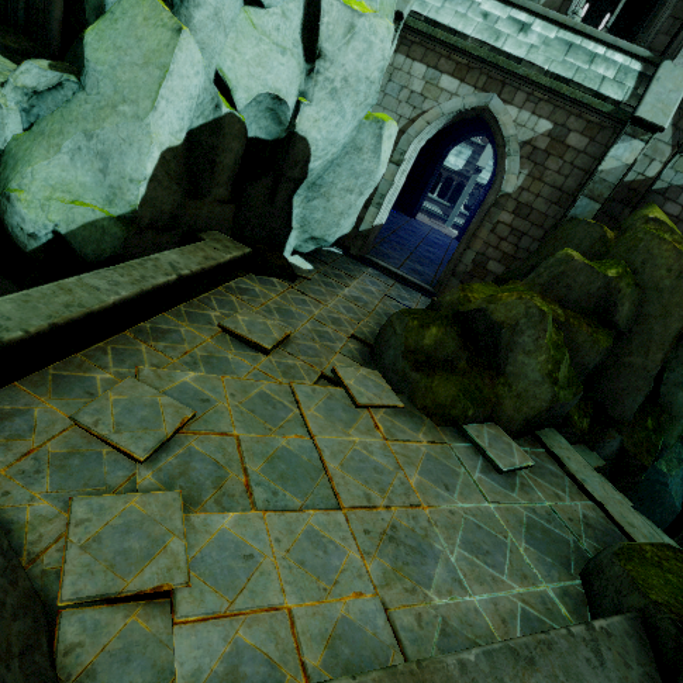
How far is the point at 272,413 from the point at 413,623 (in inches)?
125

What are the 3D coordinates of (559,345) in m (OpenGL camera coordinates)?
(4.25, -0.12, -9.18)

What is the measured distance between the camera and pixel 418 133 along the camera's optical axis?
516 inches

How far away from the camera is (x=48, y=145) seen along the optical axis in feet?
25.8

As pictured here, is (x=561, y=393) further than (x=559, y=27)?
No

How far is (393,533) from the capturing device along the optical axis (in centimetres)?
546

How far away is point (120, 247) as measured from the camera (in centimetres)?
787

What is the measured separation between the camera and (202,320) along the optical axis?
308 inches

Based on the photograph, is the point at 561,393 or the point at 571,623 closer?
the point at 571,623

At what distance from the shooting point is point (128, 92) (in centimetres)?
761

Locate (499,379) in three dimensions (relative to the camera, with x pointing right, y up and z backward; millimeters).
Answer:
(2987, -758, -8847)

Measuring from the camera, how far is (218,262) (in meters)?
8.41

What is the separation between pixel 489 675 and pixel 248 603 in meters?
2.13

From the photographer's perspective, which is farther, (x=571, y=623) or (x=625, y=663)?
(x=571, y=623)

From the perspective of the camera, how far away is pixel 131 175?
7.79 metres

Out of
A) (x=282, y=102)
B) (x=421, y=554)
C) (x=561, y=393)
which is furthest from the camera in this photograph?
(x=282, y=102)

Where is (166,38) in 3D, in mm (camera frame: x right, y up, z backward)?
(-2930, 5009, -7550)

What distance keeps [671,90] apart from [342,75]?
7892 millimetres

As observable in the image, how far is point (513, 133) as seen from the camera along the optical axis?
12521mm

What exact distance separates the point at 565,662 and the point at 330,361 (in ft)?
18.2

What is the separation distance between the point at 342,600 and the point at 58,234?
7770mm

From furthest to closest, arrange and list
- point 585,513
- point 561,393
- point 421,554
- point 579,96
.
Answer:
point 579,96, point 561,393, point 585,513, point 421,554

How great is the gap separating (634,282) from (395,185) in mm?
6823
